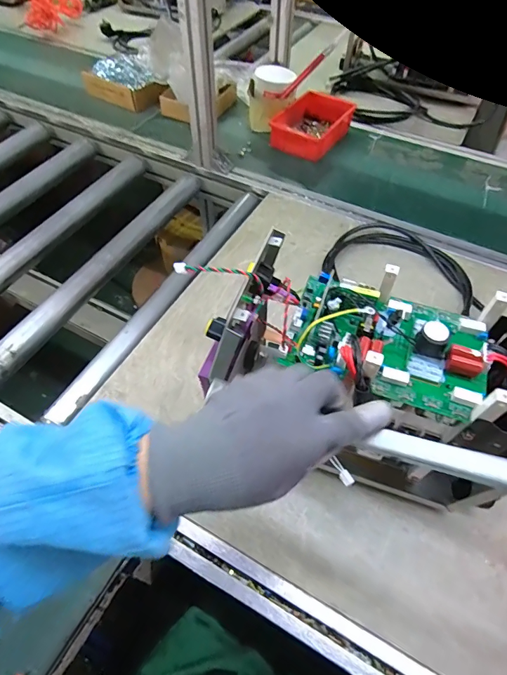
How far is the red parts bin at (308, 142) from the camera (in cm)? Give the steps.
Endpoints: (276, 114), (344, 136)
True span ≈ 16.3 cm
Span in the image = √((344 − 276)² + (136 − 114)²) = 71 px
Focal length ≈ 400 px
Depth = focal length × true span / span in the image = 400 × 16.3 / 71 = 91.8 cm
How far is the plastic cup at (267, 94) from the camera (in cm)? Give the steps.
Endpoints: (268, 64), (268, 133)
True span ≈ 16.3 cm
Span in the image = 133 − 64 = 69 px
Depth = focal length × true span / span in the image = 400 × 16.3 / 69 = 94.5 cm
